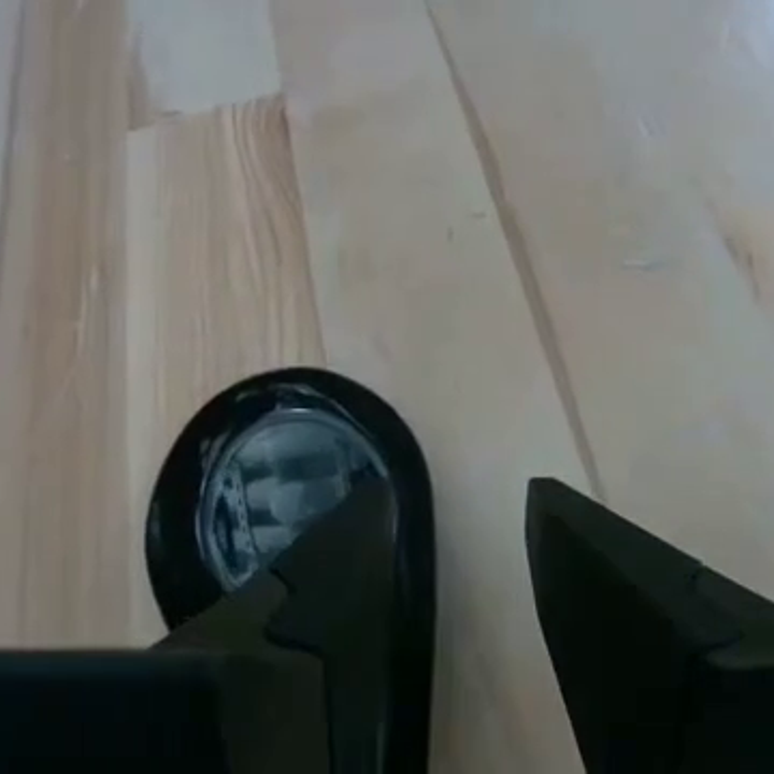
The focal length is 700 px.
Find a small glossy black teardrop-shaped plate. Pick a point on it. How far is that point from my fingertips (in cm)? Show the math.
Where the fingertips would meet: pixel (464, 515), depth ≈ 11.0 cm
Small glossy black teardrop-shaped plate: pixel (297, 437), depth ≈ 13.1 cm
Forward = object depth − fingertip depth = 13.1 − 11.0 = 2.1 cm
Right of the fingertips ≈ -2.9 cm
Down from the fingertips ≈ -1.1 cm
Distance = √(forward² + right² + down²) = √(2.1² + (-2.9)² + (-1.1)²) = 3.7 cm
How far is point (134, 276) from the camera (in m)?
0.166
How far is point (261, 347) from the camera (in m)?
0.151
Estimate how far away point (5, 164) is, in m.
0.191
